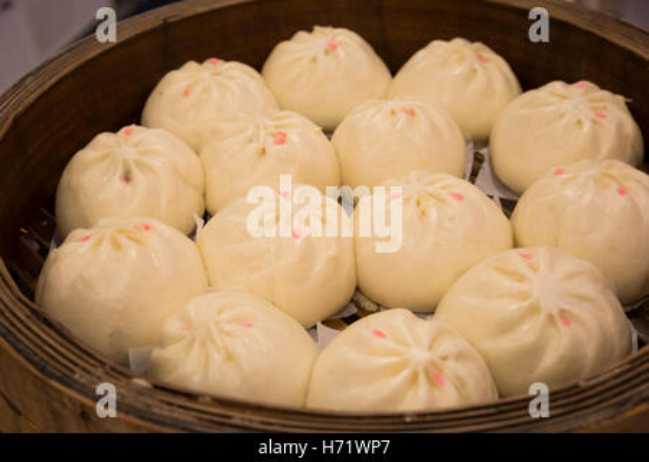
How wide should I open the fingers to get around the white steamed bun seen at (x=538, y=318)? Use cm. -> 8.8 cm
